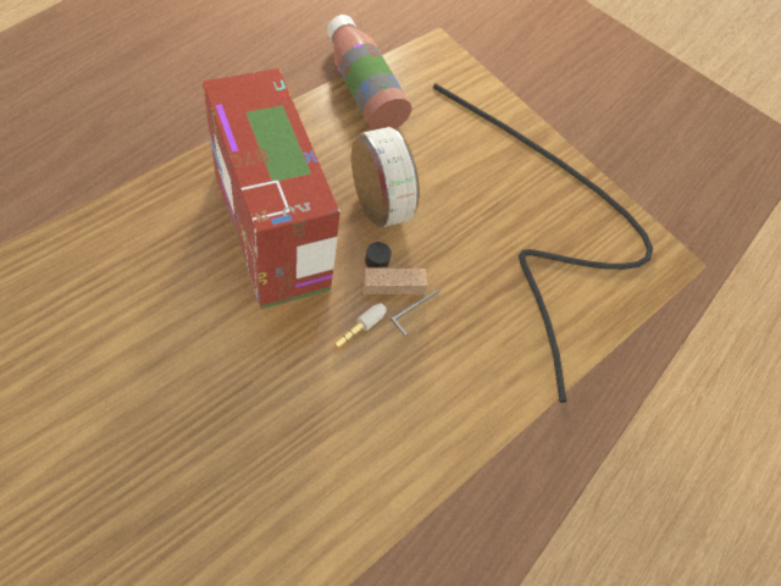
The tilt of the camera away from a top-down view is 30°.
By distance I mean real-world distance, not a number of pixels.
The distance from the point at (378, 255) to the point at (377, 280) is 0.027 m.
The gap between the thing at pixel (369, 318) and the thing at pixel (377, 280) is 0.013 m.
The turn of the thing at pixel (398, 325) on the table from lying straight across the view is 38°.
